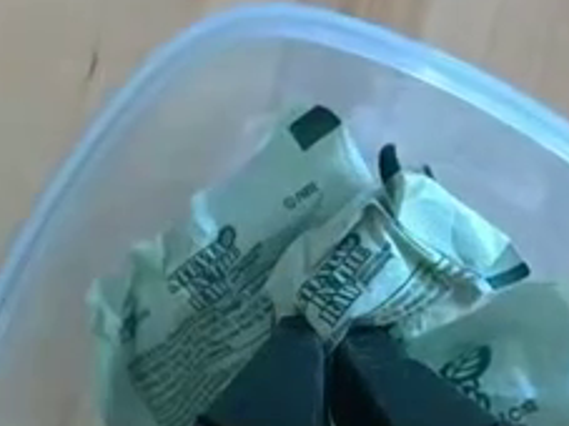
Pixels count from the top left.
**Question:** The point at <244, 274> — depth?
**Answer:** Roughly 10.9cm.

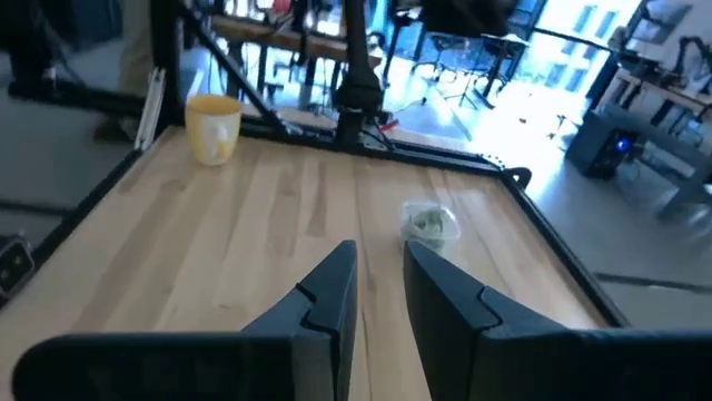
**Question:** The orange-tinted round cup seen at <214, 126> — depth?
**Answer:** Roughly 57.1cm.

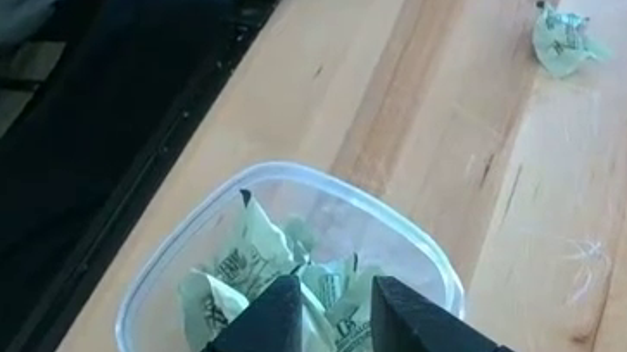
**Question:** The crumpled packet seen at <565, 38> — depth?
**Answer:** Roughly 25.8cm.

